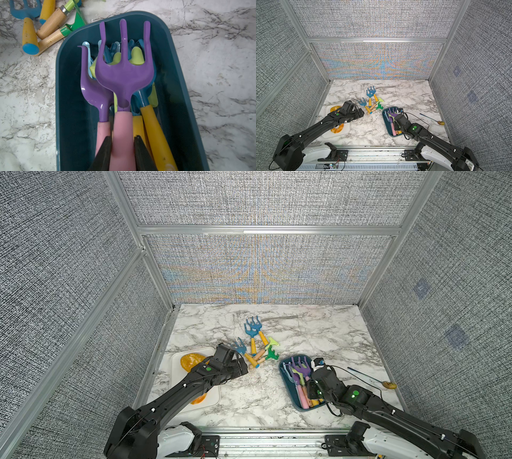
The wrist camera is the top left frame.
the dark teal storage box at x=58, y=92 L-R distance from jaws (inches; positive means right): -3.6
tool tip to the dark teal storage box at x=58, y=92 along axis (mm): 59
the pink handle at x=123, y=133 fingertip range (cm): 1.9
